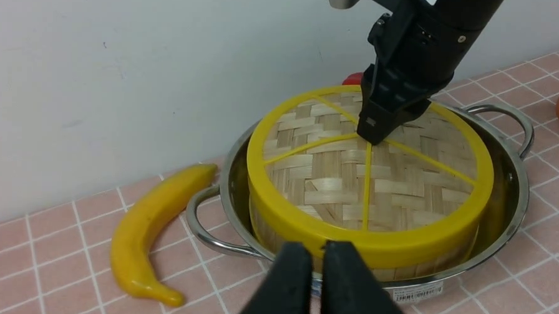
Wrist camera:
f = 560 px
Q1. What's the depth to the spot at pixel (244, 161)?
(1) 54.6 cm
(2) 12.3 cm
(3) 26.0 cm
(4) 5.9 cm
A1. 1

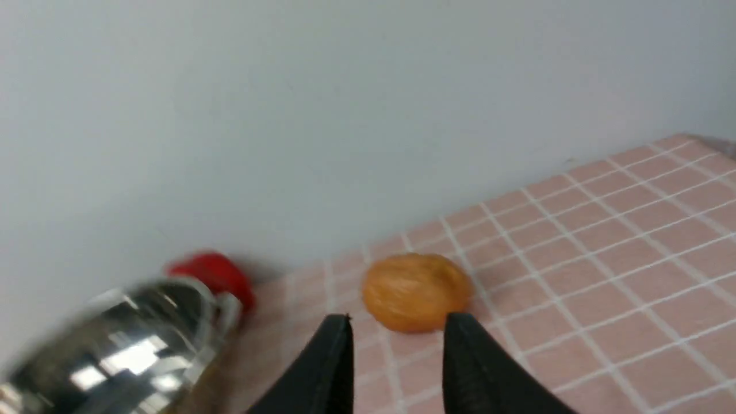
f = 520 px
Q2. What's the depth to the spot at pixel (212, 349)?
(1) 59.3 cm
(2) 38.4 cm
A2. 2

